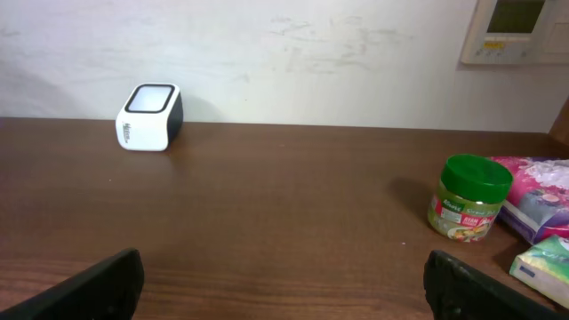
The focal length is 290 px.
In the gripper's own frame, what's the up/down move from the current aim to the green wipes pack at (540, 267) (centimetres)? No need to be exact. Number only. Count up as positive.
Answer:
-13
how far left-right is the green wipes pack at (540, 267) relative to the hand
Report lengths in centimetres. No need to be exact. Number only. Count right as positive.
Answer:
24
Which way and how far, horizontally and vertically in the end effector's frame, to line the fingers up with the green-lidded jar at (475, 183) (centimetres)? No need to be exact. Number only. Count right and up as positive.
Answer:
[20, -7]
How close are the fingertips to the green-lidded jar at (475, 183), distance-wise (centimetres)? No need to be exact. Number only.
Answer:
28
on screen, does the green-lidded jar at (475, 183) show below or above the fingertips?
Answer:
above
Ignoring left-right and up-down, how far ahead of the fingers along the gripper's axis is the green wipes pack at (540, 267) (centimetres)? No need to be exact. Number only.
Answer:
13
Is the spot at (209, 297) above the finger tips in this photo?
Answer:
no
